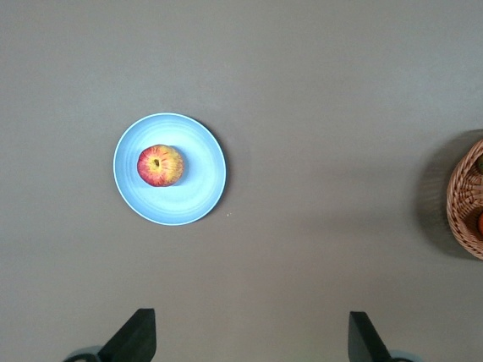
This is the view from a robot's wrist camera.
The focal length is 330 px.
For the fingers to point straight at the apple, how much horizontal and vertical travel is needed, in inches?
left by 6.9 and up by 3.9
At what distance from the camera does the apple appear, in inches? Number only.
21.1
